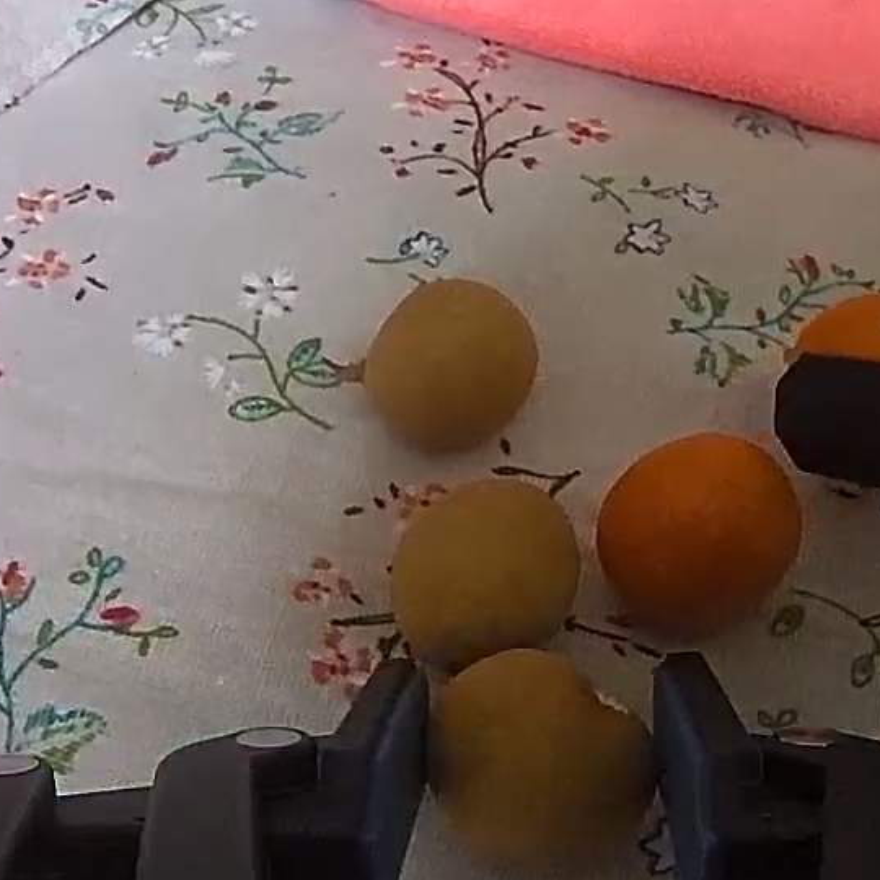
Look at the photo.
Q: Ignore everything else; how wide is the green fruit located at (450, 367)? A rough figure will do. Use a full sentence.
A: A grasp on the green fruit located at (450, 367) requires a jaw opening of about 3 cm.
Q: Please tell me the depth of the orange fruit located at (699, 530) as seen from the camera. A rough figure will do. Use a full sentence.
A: The distance from the camera to the orange fruit located at (699, 530) is 18 cm.
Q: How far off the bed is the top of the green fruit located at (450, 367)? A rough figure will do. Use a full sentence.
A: Measured up from the bed, the highest point of the green fruit located at (450, 367) is at 2 cm.
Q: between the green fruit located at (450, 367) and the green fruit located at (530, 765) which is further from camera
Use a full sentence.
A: Comparing how far the green fruit located at (450, 367) and the green fruit located at (530, 765) are from the camera, the farther is the green fruit located at (450, 367).
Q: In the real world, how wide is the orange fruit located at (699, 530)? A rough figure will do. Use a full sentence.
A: The real-world width of the orange fruit located at (699, 530) is close to 3 cm.
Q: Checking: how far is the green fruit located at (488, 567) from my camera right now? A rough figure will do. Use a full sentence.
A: The scene depth at the green fruit located at (488, 567) is 18 cm.
